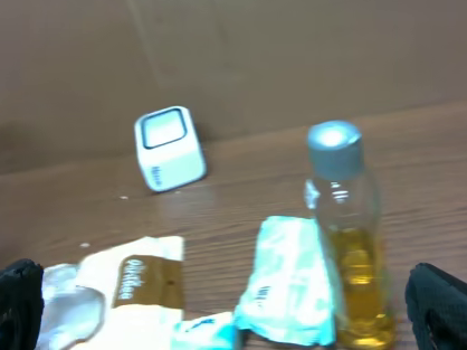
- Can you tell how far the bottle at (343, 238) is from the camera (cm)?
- The bottle at (343, 238) sits about 21.6 centimetres away.
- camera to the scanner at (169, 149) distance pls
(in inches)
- I'd estimate 21.0 inches.
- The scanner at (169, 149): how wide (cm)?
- Just about 9.3 centimetres.
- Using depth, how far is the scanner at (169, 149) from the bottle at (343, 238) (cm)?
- The distance is about 35.9 centimetres.
